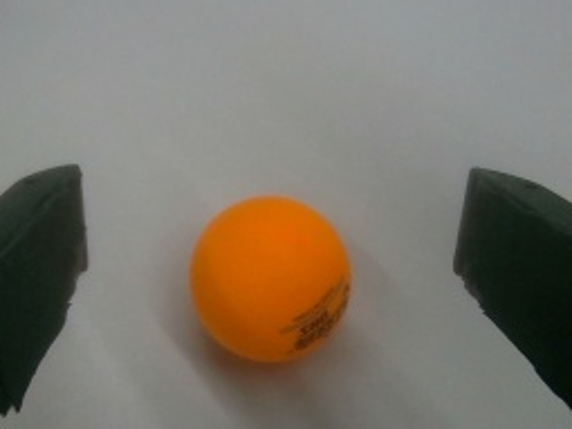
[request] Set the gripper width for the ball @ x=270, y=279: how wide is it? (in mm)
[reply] around 37 mm
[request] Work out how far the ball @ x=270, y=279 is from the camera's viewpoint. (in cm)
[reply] around 11 cm
